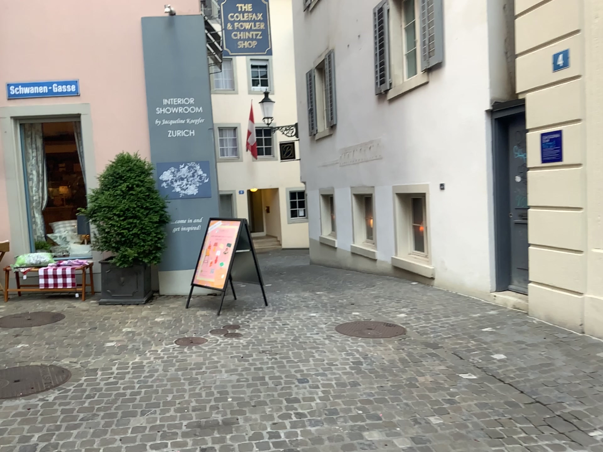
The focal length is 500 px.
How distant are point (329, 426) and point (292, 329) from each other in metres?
2.05

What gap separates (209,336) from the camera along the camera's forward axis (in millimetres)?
4637

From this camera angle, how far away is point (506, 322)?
16.2 feet

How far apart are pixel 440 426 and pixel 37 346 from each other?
11.3 ft

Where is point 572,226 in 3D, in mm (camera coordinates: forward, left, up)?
(4523, -2481, 2)

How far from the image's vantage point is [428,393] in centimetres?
332

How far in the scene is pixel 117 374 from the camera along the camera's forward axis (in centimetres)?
367

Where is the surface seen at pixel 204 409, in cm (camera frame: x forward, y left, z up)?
(306, 56, -112)

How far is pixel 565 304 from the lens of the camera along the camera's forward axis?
4.61 m

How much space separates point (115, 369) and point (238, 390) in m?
1.05

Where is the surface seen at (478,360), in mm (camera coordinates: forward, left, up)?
(3930, -1420, -1047)

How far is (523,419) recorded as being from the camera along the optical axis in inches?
117

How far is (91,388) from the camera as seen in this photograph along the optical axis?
11.1ft

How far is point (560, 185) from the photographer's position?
4758mm

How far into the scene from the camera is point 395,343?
442 cm
